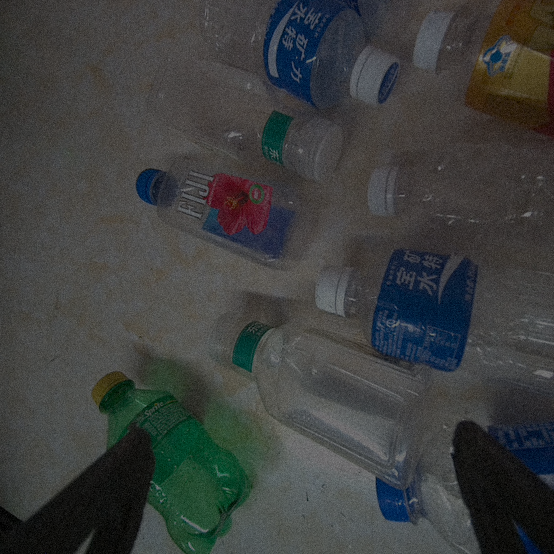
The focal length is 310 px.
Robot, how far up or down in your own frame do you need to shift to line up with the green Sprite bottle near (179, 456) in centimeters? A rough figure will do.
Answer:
14 down
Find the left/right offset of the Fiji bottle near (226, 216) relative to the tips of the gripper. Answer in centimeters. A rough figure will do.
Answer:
5 to the left
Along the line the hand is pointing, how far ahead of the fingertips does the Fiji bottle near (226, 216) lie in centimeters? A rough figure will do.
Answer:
16
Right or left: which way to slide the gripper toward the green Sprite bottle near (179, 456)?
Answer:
left
